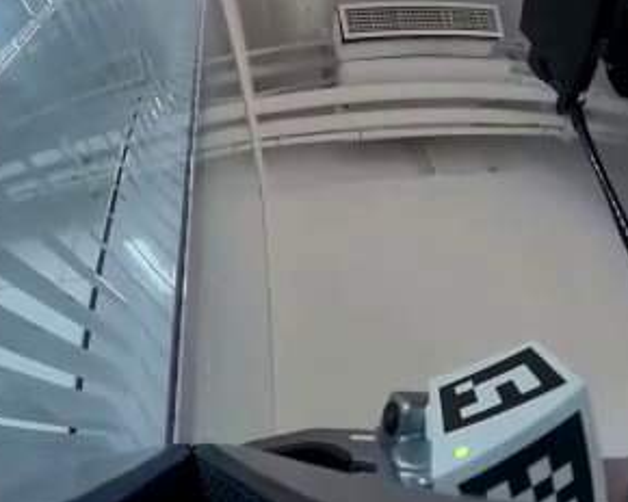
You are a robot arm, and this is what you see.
the surface at (438, 234) depth: 6 feet.
the surface at (312, 24) depth: 6 feet.
the surface at (280, 416) depth: 4 feet.
the surface at (447, 40) depth: 6 feet.
the surface at (304, 358) depth: 5 feet.
